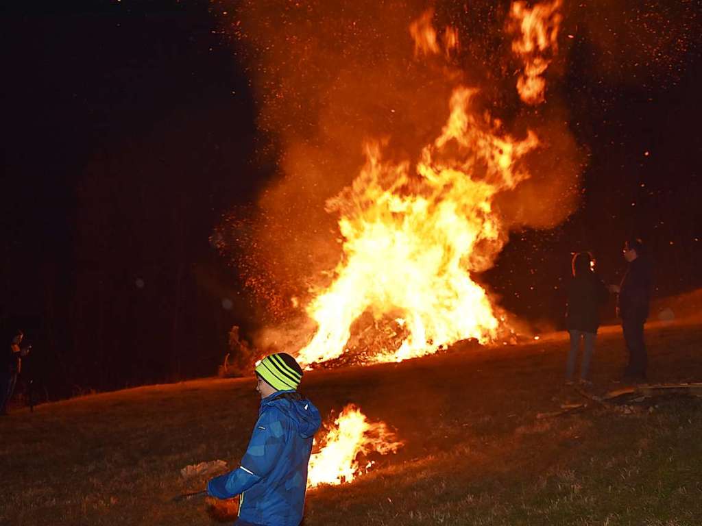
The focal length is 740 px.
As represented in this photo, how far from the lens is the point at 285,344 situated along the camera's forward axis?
2145cm

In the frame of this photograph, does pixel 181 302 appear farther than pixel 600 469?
Yes

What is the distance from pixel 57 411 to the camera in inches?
582

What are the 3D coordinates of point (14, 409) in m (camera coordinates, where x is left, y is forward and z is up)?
(7.63, 16.75, -3.32)

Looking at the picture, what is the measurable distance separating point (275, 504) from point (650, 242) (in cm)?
4345

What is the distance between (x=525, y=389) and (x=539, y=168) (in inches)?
648

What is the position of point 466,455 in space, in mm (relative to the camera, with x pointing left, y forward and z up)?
(-1333, 8516, -2218)

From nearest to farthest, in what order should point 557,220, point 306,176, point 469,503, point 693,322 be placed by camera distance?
point 469,503
point 693,322
point 306,176
point 557,220

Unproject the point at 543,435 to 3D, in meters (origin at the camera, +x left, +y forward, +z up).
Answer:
(-2.25, 8.64, -2.02)

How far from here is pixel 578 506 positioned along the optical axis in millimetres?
5953

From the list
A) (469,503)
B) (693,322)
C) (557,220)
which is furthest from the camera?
(557,220)

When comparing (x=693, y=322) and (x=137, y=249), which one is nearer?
(x=693, y=322)

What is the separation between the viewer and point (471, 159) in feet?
71.5

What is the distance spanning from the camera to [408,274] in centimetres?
2120

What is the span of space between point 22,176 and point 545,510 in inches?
1689

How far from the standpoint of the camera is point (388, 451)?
9594 millimetres

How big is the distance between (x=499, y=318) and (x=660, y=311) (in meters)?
8.75

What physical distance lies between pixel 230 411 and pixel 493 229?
11282 mm

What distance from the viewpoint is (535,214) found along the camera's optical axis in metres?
33.4

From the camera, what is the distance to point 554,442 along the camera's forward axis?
8.18 m

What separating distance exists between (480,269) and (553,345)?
5287 mm

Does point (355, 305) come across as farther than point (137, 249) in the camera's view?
No

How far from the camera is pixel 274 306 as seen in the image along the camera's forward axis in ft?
98.2
